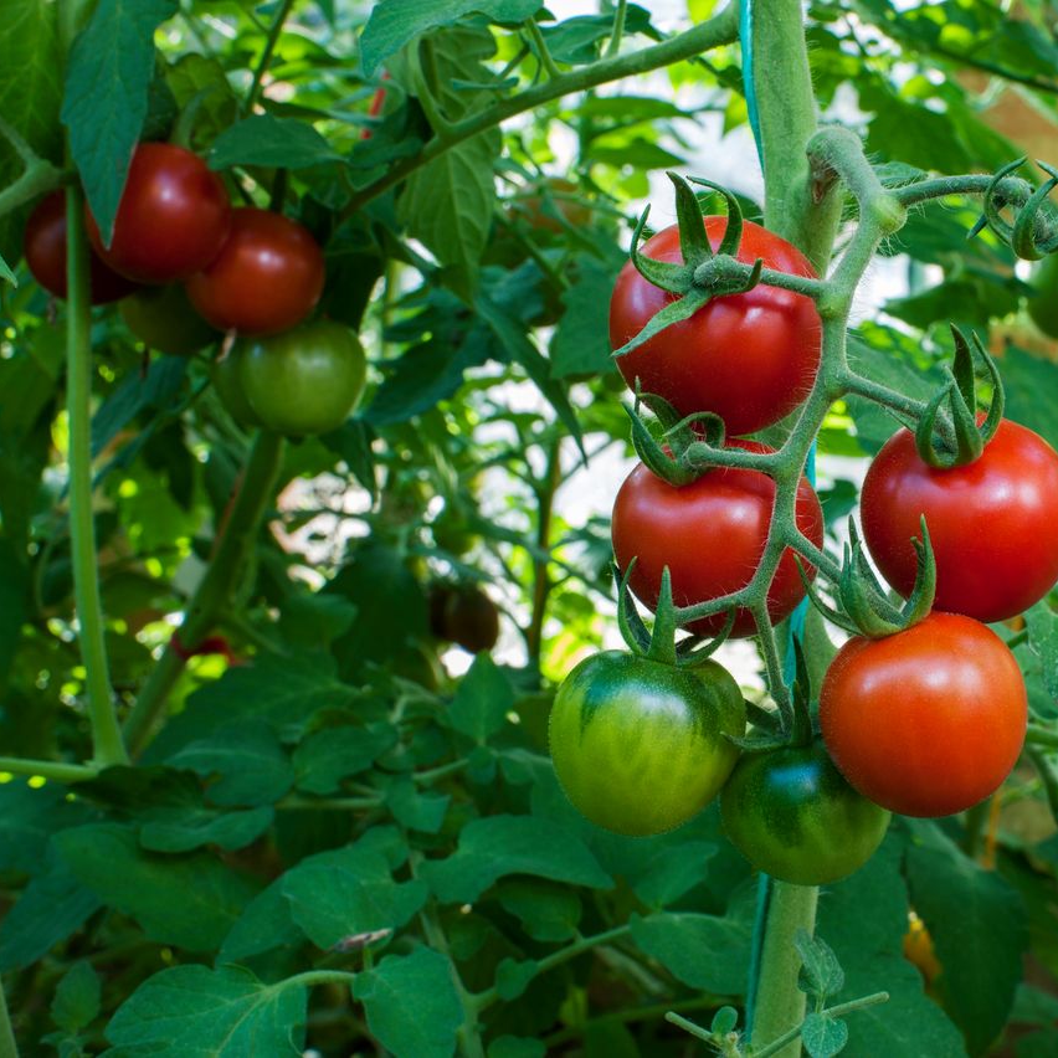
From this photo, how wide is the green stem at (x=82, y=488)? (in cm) 1.0
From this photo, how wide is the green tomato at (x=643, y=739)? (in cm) 5.2
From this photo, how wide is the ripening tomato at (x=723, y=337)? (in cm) 5.7
